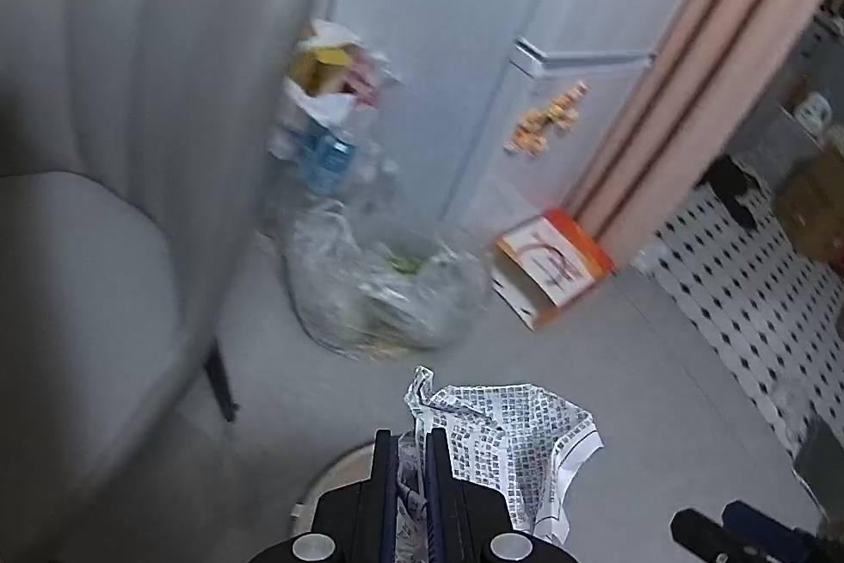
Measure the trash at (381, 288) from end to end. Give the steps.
Actual size ≈ 35.1 cm
Edge pixels: (285, 262), (476, 314)
Apparent size = √((476 - 285)² + (314 - 262)²) = 198 px
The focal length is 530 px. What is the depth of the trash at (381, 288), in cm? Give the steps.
Distance = focal length × actual size / apparent size = 530 × 35.1 / 198 = 94.0 cm
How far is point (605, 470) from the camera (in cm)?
103.6
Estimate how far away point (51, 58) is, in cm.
44.9
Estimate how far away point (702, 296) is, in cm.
146.9
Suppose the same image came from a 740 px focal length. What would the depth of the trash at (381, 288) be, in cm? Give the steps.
Distance = focal length × actual size / apparent size = 740 × 35.1 / 198 = 131.2 cm
